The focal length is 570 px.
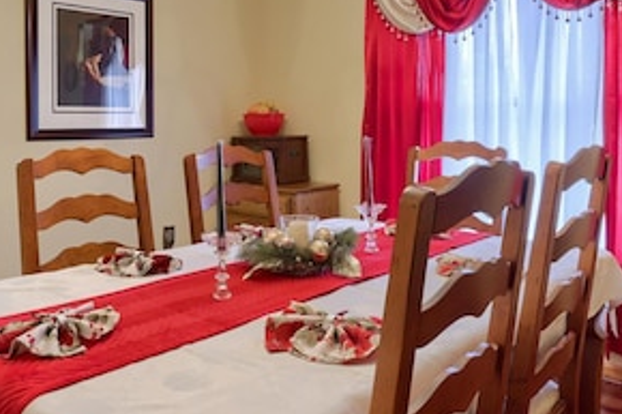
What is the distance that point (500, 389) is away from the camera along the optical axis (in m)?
1.11

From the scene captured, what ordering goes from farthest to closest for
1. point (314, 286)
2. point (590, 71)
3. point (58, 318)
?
point (590, 71) > point (314, 286) > point (58, 318)

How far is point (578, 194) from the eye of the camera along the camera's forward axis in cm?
283

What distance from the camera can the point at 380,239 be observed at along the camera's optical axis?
211 centimetres

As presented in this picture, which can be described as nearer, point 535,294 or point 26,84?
point 535,294

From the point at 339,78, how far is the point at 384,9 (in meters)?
0.53

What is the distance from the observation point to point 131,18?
3.22m

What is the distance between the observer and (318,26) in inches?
143

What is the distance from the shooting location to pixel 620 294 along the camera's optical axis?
6.15 ft

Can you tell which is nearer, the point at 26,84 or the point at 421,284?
the point at 421,284

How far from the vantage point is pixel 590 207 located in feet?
4.82

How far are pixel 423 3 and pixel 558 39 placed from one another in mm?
701

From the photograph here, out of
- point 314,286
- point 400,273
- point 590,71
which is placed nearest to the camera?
point 400,273

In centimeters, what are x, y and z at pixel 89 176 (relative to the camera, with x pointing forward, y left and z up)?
(314, 127, 18)

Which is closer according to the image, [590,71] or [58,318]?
[58,318]

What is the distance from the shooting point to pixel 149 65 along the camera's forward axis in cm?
334

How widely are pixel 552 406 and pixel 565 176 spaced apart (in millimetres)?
661

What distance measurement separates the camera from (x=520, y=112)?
291cm

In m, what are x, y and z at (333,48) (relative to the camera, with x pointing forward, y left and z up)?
(3.58, -0.13, 1.02)

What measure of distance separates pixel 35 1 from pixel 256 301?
2.31m

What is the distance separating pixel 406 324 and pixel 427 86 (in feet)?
8.46

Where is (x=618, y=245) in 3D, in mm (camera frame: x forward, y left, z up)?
(2671, -1328, -152)

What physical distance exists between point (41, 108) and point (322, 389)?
2552mm
